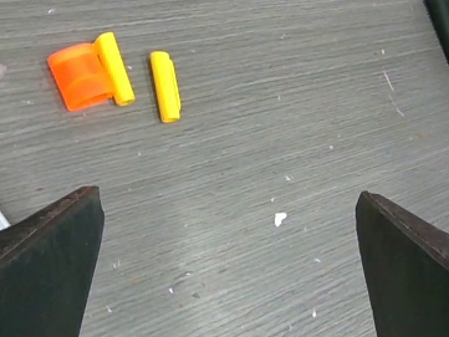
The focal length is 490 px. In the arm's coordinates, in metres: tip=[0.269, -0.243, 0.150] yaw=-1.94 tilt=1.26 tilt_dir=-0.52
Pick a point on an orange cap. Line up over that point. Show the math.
Orange cap: pixel (76, 66)
Spot straight below the gripper: (121, 251)
Error right in the picture ~ -0.037 m
Error up in the picture ~ 0.094 m
Picture right, in the arm's axes = (cos(yaw), sin(yaw)) = (cos(-1.94), sin(-1.94)) = (-0.361, -0.933)
Picture up, in the arm's axes = (-sin(yaw), cos(yaw)) = (0.933, -0.361)
Move = error right * picture right + error up * picture up = -0.037 * (-0.361, -0.933) + 0.094 * (0.933, -0.361) = (0.101, 0.001) m
Goal = tip + move = (0.269, -0.243) + (0.101, 0.001) = (0.370, -0.242) m
Distance to move = sqrt(0.101**2 + 0.001**2) = 0.101 m
Lined up already (within 0.02 m)? 0.101 >= 0.02, so no
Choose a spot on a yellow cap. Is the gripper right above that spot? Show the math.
Yellow cap: pixel (167, 91)
Spot straight below the gripper: (121, 251)
Error right in the picture ~ 0.016 m
Error up in the picture ~ 0.092 m
Picture right, in the arm's axes = (cos(yaw), sin(yaw)) = (cos(-1.94), sin(-1.94)) = (-0.361, -0.933)
Picture up, in the arm's axes = (-sin(yaw), cos(yaw)) = (0.933, -0.361)
Move = error right * picture right + error up * picture up = 0.016 * (-0.361, -0.933) + 0.092 * (0.933, -0.361) = (0.080, -0.048) m
Goal = tip + move = (0.269, -0.243) + (0.080, -0.048) = (0.349, -0.291) m
Distance to move = sqrt(0.080**2 + (-0.048)**2) = 0.093 m
Lined up (within 0.02 m)? 0.093 >= 0.02, so no
